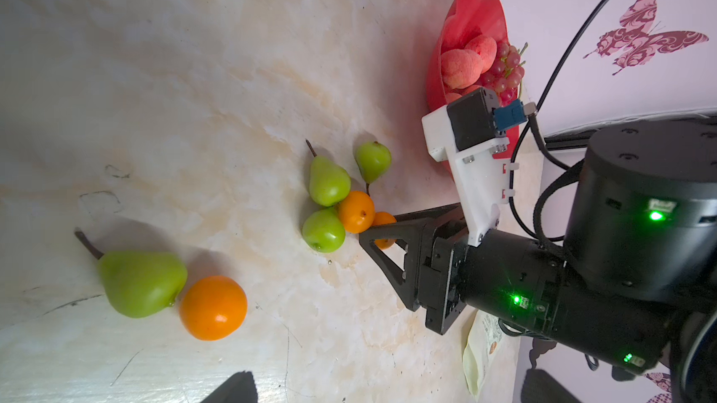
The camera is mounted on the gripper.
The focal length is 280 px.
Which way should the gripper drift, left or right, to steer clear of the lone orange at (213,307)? Right.
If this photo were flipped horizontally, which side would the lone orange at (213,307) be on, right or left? Right.
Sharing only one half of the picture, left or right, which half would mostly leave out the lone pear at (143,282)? Right.
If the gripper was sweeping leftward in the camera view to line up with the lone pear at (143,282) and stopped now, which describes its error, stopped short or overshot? Stopped short.
